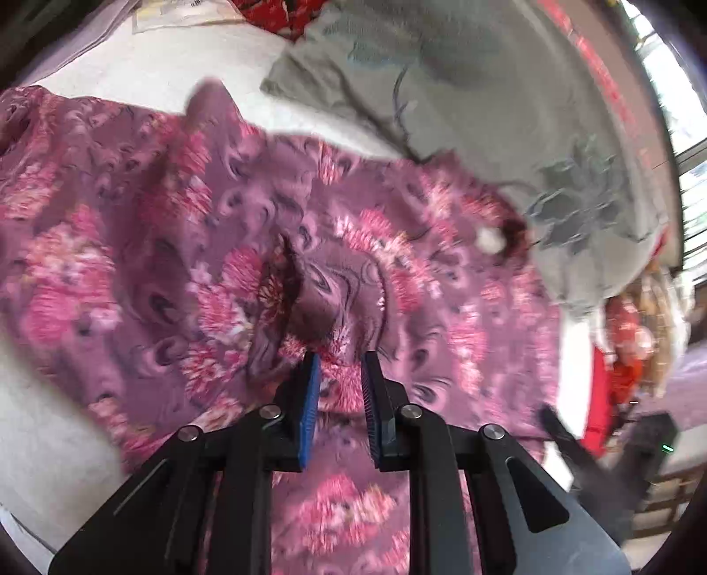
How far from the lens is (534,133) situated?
177 mm

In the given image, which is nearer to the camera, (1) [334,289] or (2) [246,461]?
(2) [246,461]

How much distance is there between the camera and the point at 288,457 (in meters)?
0.064

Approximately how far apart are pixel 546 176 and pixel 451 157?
112 mm

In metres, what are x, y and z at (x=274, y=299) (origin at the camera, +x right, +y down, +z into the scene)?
(-0.039, 0.005, 0.148)

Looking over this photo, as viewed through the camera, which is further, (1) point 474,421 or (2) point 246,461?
(1) point 474,421

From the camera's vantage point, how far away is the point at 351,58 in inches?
6.21

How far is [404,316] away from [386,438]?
0.118 m

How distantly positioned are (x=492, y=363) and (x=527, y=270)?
13.4 cm

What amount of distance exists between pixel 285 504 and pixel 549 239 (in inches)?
13.89

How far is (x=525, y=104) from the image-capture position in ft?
0.528

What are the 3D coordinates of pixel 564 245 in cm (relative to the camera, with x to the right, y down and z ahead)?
(27.2, -5.6, 24.8)

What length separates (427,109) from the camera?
7.11 inches

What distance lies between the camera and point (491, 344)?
22.3cm

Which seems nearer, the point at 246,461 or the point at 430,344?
the point at 246,461

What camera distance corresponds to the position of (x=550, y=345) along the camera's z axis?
0.286 metres

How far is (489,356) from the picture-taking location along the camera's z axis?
219 mm
